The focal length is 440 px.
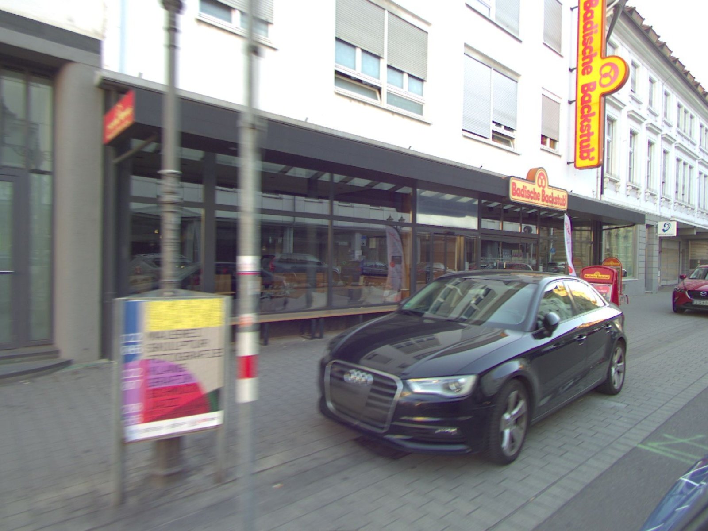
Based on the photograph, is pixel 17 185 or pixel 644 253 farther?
pixel 644 253

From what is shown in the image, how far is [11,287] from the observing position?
564 cm

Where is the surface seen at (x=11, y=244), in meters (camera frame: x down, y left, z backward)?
(-0.26, 4.50, -5.64)

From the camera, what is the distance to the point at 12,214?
5639 millimetres

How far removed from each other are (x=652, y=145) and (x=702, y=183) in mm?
9168

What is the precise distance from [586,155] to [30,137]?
1537 cm

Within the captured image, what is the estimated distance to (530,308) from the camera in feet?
13.2

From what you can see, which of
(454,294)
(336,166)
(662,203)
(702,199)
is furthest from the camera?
(702,199)

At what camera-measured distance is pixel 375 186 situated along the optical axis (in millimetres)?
11156

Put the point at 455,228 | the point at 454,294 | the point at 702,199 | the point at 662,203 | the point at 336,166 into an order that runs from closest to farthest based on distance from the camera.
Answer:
the point at 454,294
the point at 336,166
the point at 455,228
the point at 662,203
the point at 702,199

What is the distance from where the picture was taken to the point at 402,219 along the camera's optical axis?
10.3m

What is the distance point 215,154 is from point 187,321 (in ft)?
8.30

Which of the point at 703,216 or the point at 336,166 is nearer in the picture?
the point at 336,166

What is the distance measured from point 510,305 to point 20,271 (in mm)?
6338

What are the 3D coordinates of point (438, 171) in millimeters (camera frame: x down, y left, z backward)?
(-1663, -1539, -8061)

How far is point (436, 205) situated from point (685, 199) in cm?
2224

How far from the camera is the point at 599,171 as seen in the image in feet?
56.2

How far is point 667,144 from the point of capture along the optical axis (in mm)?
22893

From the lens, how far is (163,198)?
20.9 ft

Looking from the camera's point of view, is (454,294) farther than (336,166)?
No

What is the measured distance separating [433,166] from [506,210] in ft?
27.6

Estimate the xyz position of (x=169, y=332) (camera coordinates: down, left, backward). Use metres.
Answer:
(0.98, 2.80, -6.60)

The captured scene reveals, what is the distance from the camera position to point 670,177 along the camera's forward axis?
23828 millimetres
